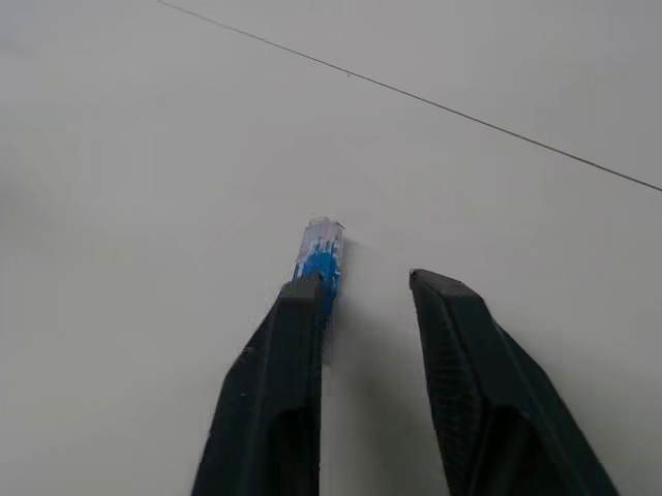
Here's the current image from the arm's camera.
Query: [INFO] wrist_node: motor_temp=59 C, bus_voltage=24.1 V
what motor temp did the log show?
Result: The log shows a motor temperature of 59 C.
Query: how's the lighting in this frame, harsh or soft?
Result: Soft and fairly dim
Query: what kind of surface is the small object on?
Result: Plain, pale surface with a thin dark line
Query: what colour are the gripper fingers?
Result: The gripper fingers are black.
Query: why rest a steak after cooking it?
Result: Resting lets the juices settle so less runs out when you cut it.
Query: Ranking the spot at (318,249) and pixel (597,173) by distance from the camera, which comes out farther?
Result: That would be pixel (597,173).
